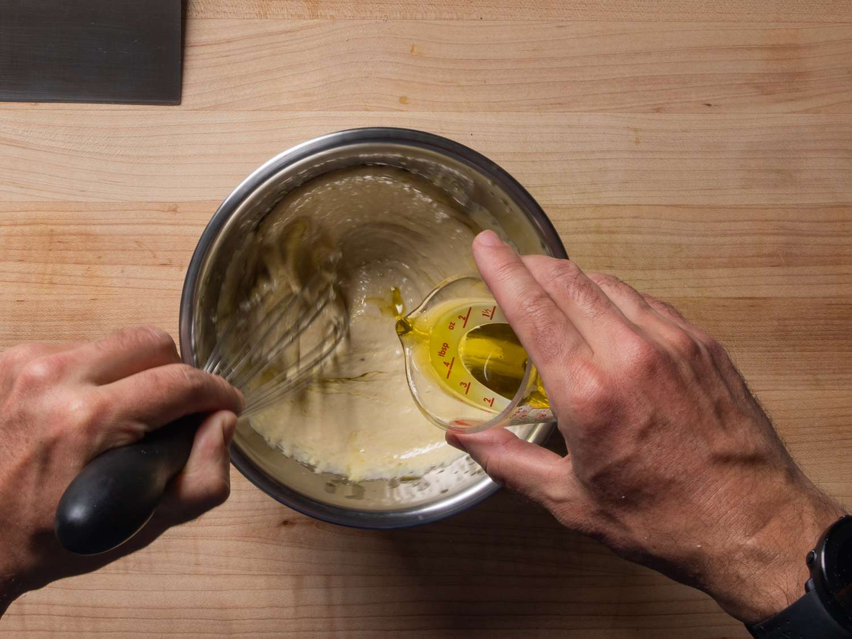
- Is the spot at <836, 258> nearer to the camera than the metal bowl rim at <257, 182>, or the other way round?
- The metal bowl rim at <257, 182>
- Is the spot at <813, 310> nearer to the camera than the stainless steel mixing bowl at <245, 216>, or the other way round?
- The stainless steel mixing bowl at <245, 216>
- How far apart, point to point, are the metal bowl rim at <257, 182> and the stainless steel mixing bowl at <245, 216> (mm)? A rough figure will do. Spell it out.
- Nineteen millimetres
- Compute the depth of the spot at <57, 69> in camera coordinates. (Unit: mm) A rough figure will do. Spell it out.
- Four hundred thirty-four millimetres
- Find the distance between the spot at <547, 58> and the camera. (Unit: mm) A rough figure will do. Spell it out.
- Four hundred forty-seven millimetres
- Any idea how far the spot at <813, 310> is from the spot at <57, 69> (mm)? A rough figure will do. Spell it out.
- Four hundred twenty-five millimetres
